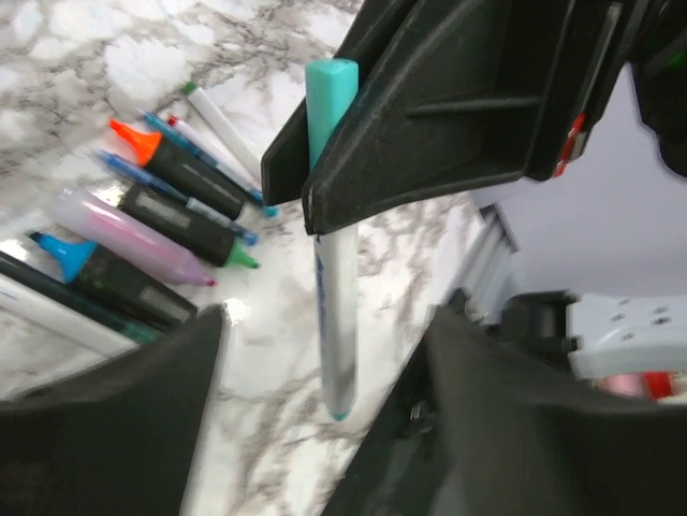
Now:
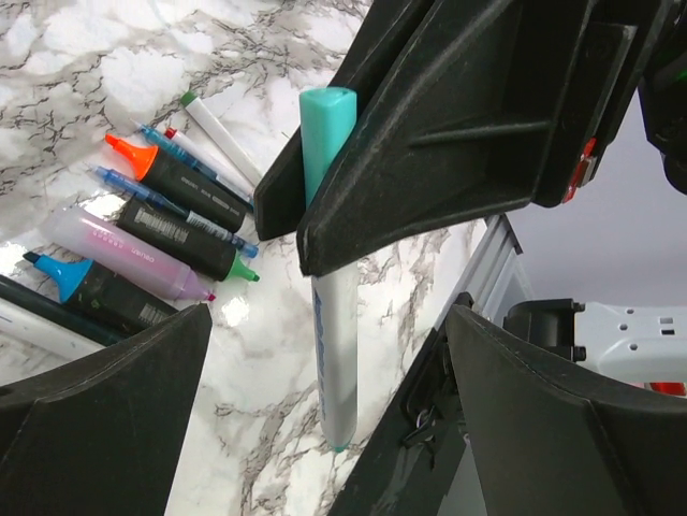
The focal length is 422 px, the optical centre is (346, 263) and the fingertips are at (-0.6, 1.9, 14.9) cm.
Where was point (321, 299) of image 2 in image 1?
[323, 262]
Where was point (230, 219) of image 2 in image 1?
[230, 207]
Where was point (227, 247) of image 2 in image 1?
[227, 234]
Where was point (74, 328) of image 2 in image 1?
[78, 308]
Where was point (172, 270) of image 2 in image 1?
[173, 254]
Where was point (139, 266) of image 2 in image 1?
[141, 249]
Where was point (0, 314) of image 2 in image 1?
[8, 292]
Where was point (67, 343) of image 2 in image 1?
[70, 323]
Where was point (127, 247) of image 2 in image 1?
[129, 230]
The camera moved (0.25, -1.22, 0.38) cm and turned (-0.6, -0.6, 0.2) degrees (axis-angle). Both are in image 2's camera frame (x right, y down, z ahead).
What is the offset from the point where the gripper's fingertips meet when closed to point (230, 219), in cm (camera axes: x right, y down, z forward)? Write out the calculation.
In image 1: (230, 207)
Lens distortion: small
With the camera's turn undone = (230, 207) rotated by (0.6, 0.6, -0.2) degrees = (234, 203)
Parallax in y = 203 - 219 = -16 px
Pixels from centre = 203 - 263 = -60 px
Depth = (focal length * move down - pixels from centre * move ahead) / parallax = (422 * (-1.22) - (-60) * 0.38) / (-16) = (-514.84 - (-22.8)) / (-16) = -492.04 / (-16) = 30.8 cm
Right of the camera = (x - centre x) * depth / focal length = (230 - 346) * 30.8 / 422 = -8.5 cm
Down from the camera = (y - centre y) * depth / focal length = (219 - 263) * 30.8 / 422 = -3.2 cm
Offset = (right, down, depth) - fingertips = (-8.5, -3.2, 30.8) - (-0.6, 1.9, 14.9) = (-7.9, -5.1, 15.9) cm
Is that point where the fingertips would close? no
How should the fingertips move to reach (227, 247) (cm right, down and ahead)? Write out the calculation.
In image 1: (227, 234)
Lens distortion: small
With the camera's turn undone = (227, 234) rotated by (0.6, 0.6, -0.2) degrees = (232, 230)
Parallax in y = 230 - 247 = -17 px
Pixels from centre = 230 - 263 = -33 px
Depth = (focal length * move down - pixels from centre * move ahead) / parallax = (422 * (-1.22) - (-33) * 0.38) / (-17) = (-514.84 - (-12.54)) / (-17) = -502.3 / (-17) = 29.5 cm
Right of the camera = (x - centre x) * depth / focal length = (227 - 346) * 29.5 / 422 = -8.3 cm
Down from the camera = (y - centre y) * depth / focal length = (247 - 263) * 29.5 / 422 = -1.1 cm
Offset = (right, down, depth) - fingertips = (-8.3, -1.1, 29.5) - (-0.6, 1.9, 14.9) = (-7.7, -3.0, 14.6) cm
Is that point where the fingertips would close? no
